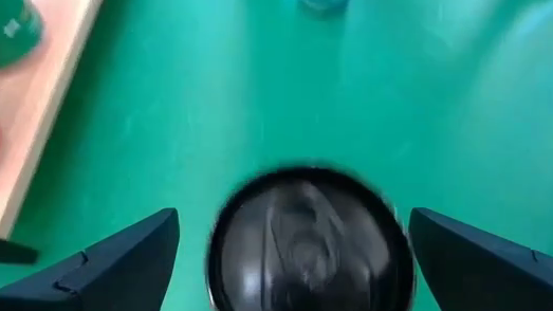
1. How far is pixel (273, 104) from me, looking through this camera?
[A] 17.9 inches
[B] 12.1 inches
B
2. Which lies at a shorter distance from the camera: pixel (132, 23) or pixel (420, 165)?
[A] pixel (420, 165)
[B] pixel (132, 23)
A
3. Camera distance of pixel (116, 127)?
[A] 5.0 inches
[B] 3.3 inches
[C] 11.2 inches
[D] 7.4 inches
C
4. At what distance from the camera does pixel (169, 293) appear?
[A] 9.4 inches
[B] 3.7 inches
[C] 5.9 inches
A
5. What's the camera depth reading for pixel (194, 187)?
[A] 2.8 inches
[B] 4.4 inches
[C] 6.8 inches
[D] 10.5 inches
D
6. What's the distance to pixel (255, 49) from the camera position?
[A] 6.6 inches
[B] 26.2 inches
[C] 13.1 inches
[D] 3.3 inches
C
